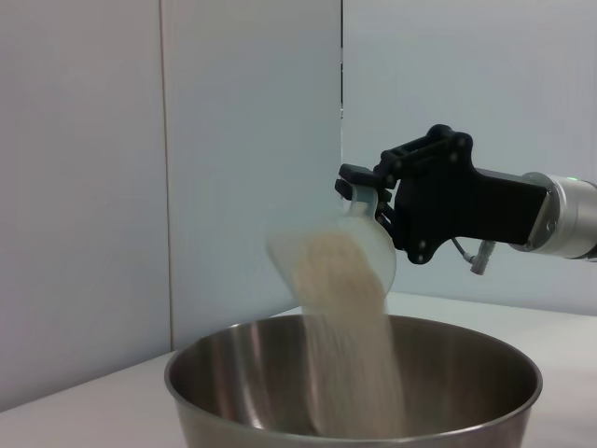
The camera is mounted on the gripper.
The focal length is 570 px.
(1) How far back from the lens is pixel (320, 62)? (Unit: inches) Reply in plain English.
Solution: The depth of pixel (320, 62) is 35.4 inches.
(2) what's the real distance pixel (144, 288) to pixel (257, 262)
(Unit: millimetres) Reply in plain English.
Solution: The real-world distance between pixel (144, 288) and pixel (257, 262) is approximately 200 millimetres.
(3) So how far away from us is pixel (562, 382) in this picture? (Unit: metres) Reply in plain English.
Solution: In camera coordinates, pixel (562, 382) has a depth of 0.546 metres.
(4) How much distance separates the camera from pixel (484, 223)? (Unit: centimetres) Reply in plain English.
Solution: From the viewpoint of this photo, pixel (484, 223) is 40.1 centimetres away.
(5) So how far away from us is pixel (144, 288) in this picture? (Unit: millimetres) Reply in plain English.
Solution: From the lens, pixel (144, 288) is about 631 millimetres away.
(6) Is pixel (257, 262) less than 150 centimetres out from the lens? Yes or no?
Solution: Yes.
